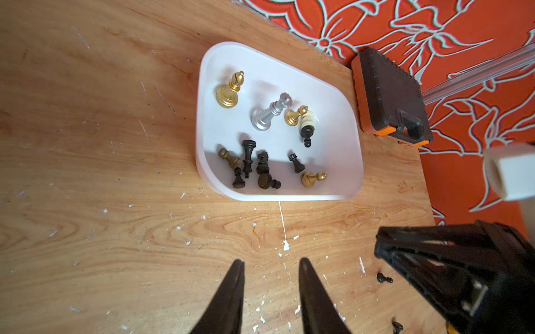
(1) In this wrist-cam shot, is the shallow white plastic tub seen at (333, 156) right of the fingers?
Solution: yes
(2) What is the depth gap between the gripper fingertips and the shallow white plastic tub, along the approach direction only? Tell me briefly.
Solution: 23.4 cm more.
